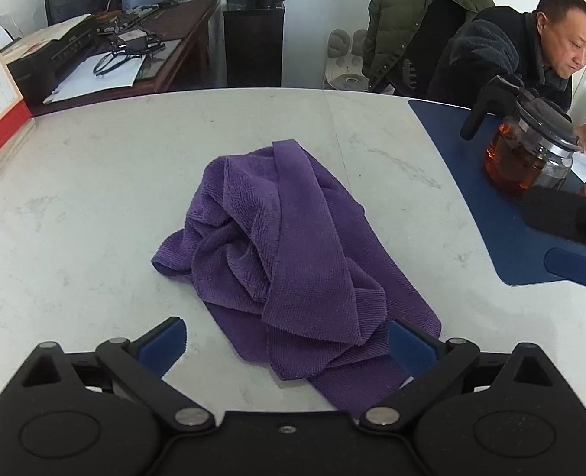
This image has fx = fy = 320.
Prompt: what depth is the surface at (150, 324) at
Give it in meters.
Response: ~0.256 meters

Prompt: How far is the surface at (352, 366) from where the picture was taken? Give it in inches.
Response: ~9.6 inches

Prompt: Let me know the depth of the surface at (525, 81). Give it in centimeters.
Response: ~63.6 centimeters

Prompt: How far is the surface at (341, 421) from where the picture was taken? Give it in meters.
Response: ~0.060 meters

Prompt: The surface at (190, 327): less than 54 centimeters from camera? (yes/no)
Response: yes

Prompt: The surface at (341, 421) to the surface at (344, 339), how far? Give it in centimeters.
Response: ~16.8 centimeters

